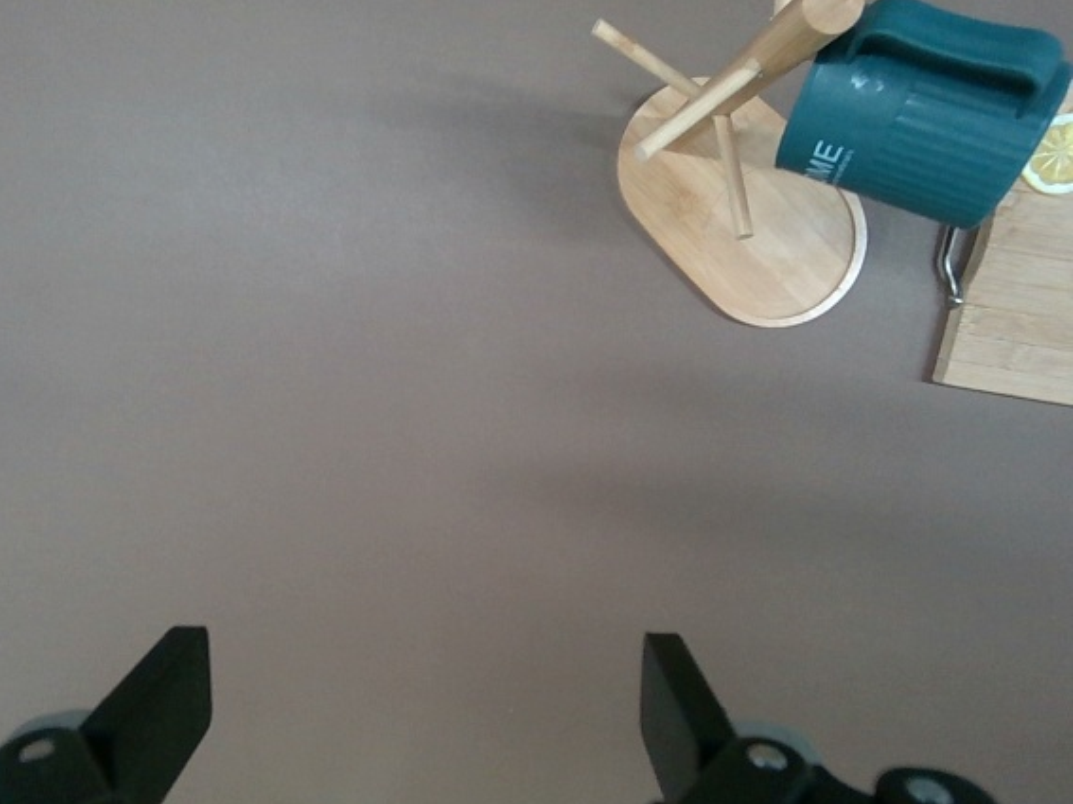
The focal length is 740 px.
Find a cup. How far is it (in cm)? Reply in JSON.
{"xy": [920, 106], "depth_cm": 31.1}
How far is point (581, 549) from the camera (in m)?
0.64
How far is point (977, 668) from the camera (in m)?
0.64
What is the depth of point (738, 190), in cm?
43.4
